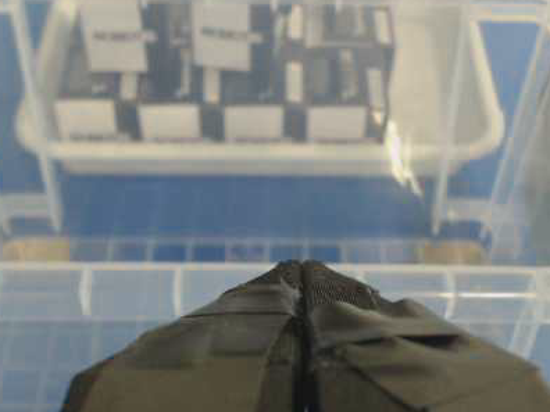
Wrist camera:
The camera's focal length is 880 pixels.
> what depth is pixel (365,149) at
About 18.8 inches.
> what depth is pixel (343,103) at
About 18.1 inches.
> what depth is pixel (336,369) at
About 3.8 inches.
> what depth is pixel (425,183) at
About 19.3 inches.
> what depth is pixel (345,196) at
About 19.6 inches.
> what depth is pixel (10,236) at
About 19.4 inches.
